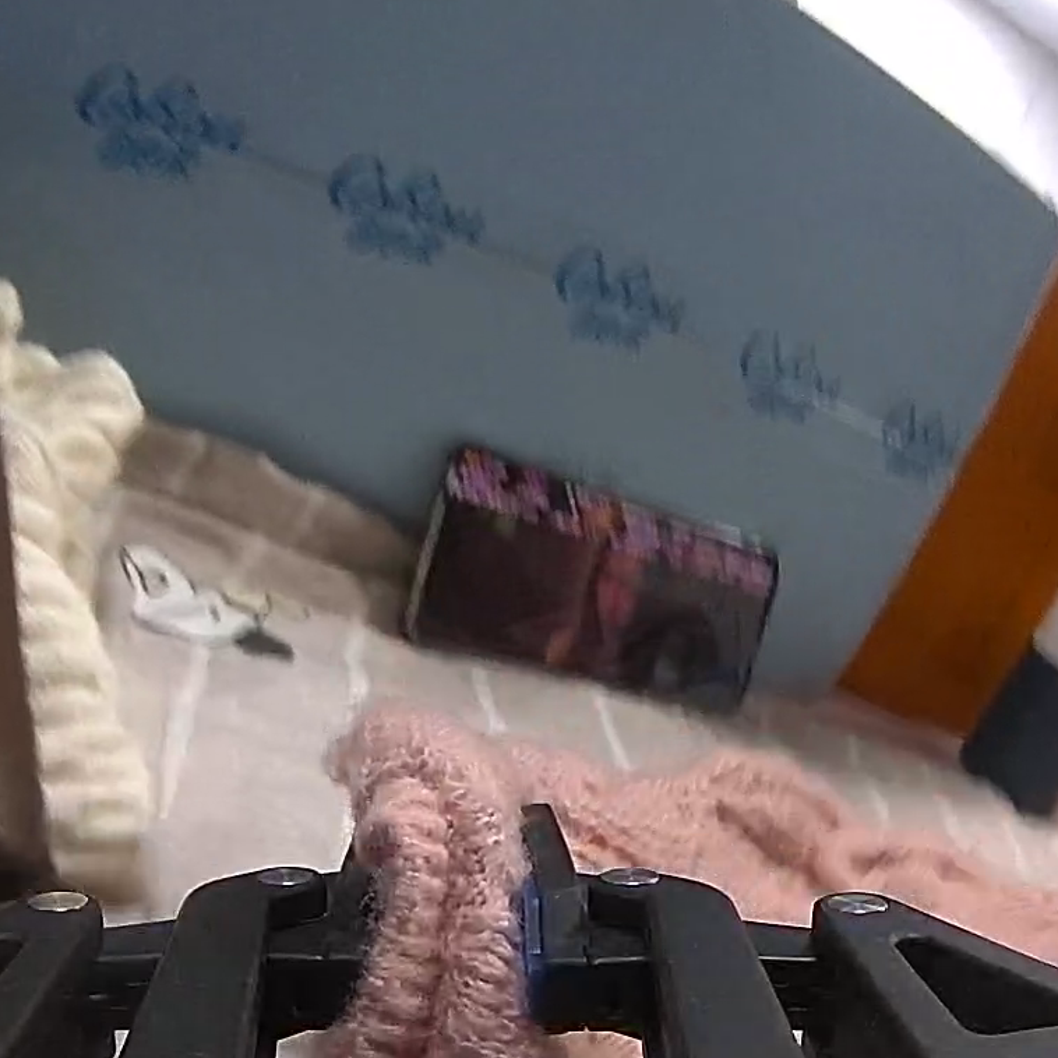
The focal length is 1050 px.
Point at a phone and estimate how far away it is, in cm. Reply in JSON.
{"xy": [552, 570], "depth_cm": 38.8}
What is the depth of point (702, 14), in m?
0.328
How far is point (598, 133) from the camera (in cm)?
33.8
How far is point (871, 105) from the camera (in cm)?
36.2
